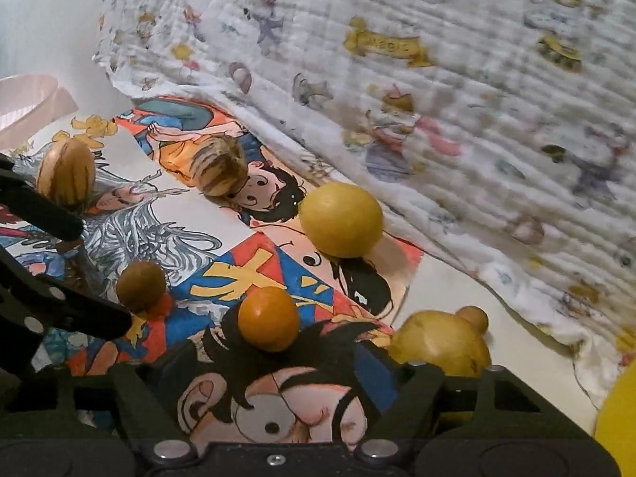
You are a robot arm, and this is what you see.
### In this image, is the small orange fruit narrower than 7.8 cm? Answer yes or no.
yes

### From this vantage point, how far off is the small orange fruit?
roughly 18.3 cm

